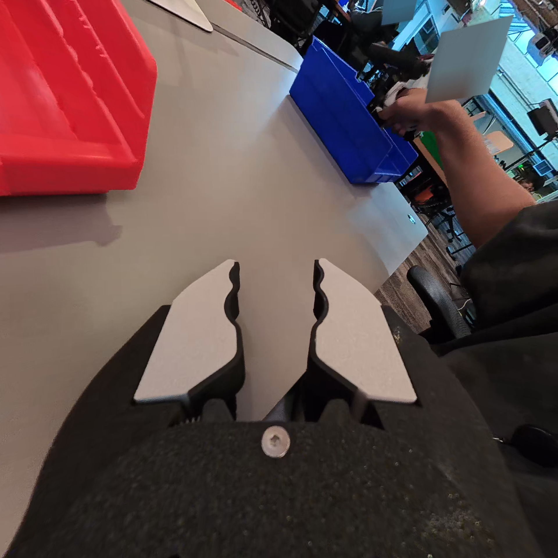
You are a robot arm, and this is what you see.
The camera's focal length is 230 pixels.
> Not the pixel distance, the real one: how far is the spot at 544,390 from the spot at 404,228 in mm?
Around 429 millimeters
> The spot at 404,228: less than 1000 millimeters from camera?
Yes
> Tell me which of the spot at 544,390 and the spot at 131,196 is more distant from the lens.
The spot at 544,390
